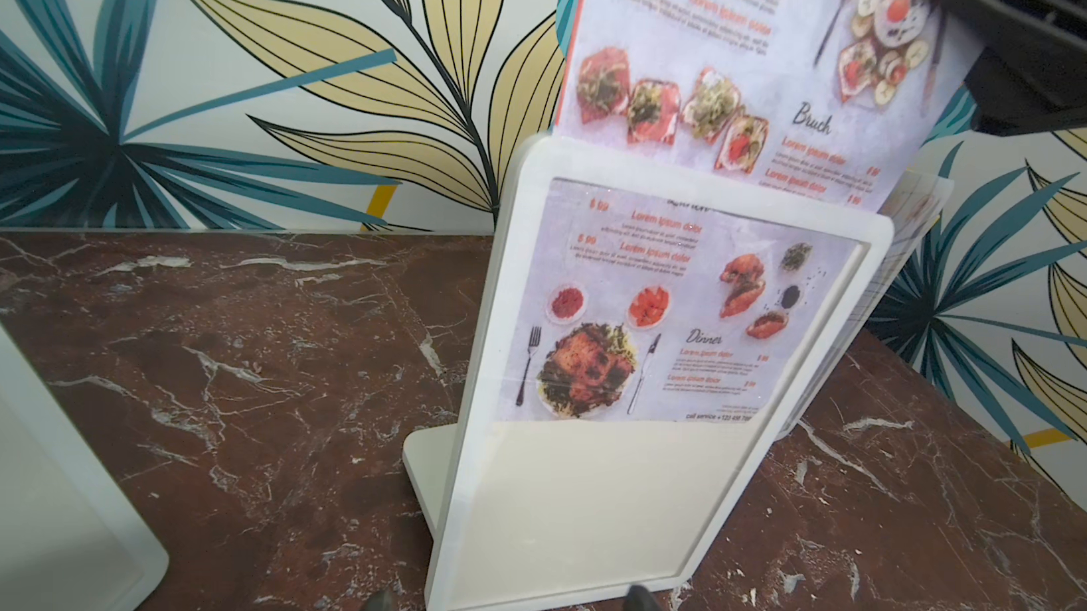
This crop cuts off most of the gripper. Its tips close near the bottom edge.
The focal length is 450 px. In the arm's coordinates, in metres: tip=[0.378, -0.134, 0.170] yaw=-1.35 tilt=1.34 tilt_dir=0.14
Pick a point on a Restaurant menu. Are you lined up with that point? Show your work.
Restaurant menu: at (674, 296)
Going straight down, the gripper lands: below the image
Gap right in the image ≈ 0.060 m
Gap up in the image ≈ 0.101 m
Image right, in the arm's axes = (cos(yaw), sin(yaw)) = (cos(-1.35), sin(-1.35)) = (0.219, -0.976)
Image up, in the arm's axes = (-sin(yaw), cos(yaw)) = (0.976, 0.219)
Move = gap right · image right + gap up · image up = 0.060 · (0.219, -0.976) + 0.101 · (0.976, 0.219) = (0.112, -0.036) m
Target = tip + move = (0.378, -0.134) + (0.112, -0.036) = (0.490, -0.170) m
Length of the move = √(0.112² + (-0.036)²) = 0.118 m
Lined up (within 0.02 m)? 0.118 ≥ 0.02, so no
